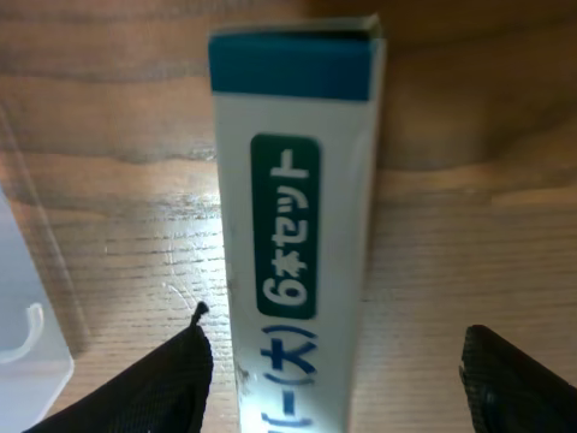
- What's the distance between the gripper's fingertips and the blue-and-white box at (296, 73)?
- 72 millimeters.
